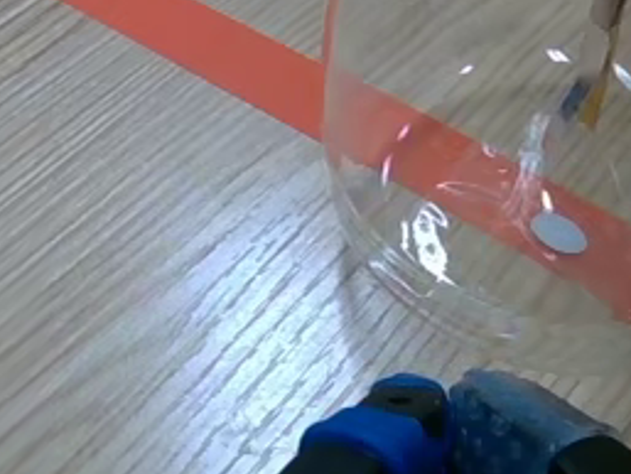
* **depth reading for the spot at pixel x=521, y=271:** 18.9 cm.
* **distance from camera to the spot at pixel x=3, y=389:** 17.7 cm.
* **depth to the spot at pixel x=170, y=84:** 22.8 cm.
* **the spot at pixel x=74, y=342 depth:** 18.3 cm.
